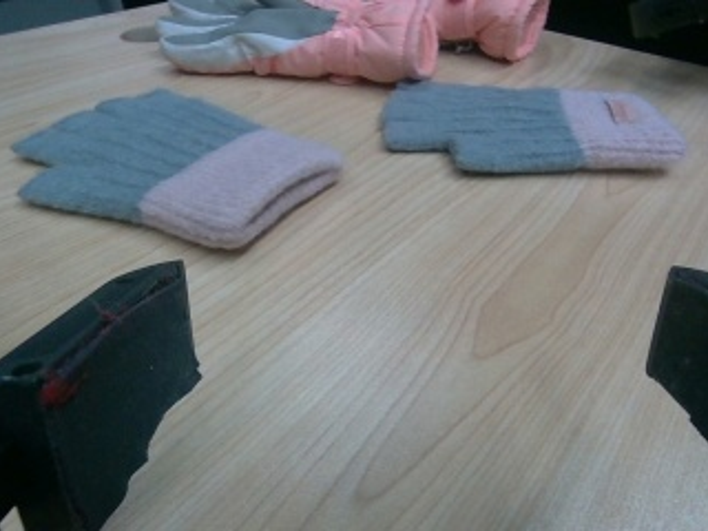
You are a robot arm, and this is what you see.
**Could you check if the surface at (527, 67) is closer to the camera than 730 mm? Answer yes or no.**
Yes.

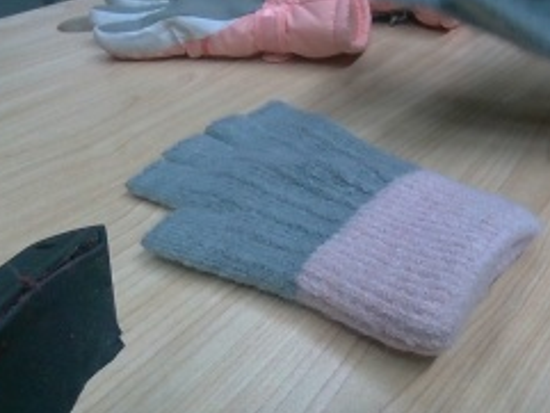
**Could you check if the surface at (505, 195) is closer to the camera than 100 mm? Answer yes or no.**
No.

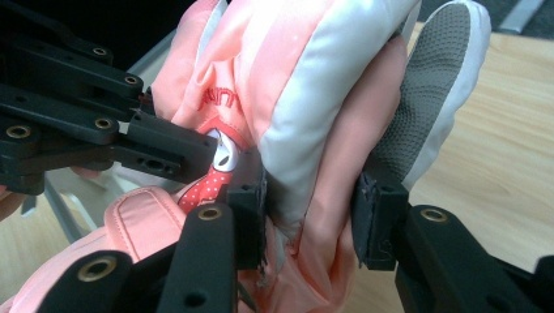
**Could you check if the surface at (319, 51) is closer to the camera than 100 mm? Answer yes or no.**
Yes.

